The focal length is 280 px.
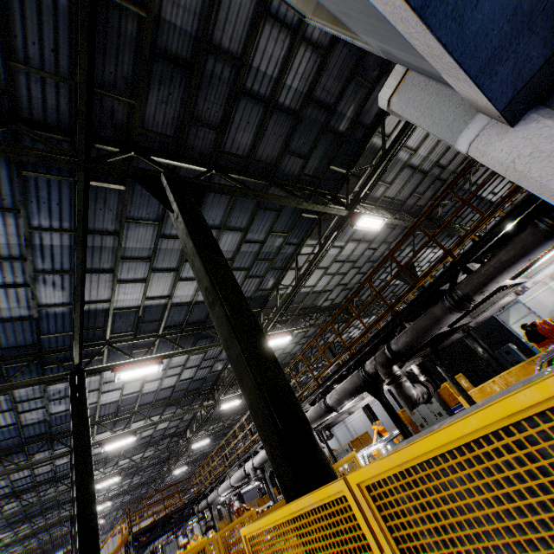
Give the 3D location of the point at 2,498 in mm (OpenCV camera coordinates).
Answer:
(-16387, 13187, 16516)

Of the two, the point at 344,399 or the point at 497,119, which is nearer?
the point at 497,119

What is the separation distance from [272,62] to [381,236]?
1027cm

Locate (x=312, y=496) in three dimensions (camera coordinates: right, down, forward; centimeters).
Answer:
(27, 164, 207)

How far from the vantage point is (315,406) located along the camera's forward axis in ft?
29.8

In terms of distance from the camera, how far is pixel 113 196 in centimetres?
672

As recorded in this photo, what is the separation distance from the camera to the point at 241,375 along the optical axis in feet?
11.0

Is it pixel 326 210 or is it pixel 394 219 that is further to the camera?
pixel 394 219

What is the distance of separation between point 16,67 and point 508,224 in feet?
29.8

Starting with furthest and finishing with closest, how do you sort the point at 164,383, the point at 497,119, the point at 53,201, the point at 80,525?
the point at 164,383, the point at 80,525, the point at 53,201, the point at 497,119

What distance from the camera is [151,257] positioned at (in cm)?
850

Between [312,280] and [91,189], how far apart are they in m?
10.4

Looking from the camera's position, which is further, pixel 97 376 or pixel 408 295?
pixel 97 376

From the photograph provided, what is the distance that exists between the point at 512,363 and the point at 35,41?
2260cm

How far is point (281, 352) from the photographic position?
66.8 feet

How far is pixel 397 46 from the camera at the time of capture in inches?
93.0

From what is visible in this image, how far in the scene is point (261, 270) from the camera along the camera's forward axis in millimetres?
11742

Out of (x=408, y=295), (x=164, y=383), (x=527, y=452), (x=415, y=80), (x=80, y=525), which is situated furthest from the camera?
(x=164, y=383)

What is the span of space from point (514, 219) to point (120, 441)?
60.8ft

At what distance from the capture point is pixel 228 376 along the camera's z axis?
18.9m

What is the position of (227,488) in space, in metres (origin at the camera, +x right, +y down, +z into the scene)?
(-2.53, 10.76, 14.08)

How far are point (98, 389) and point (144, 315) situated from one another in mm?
5312

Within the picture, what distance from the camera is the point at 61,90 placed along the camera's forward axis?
4.95 metres
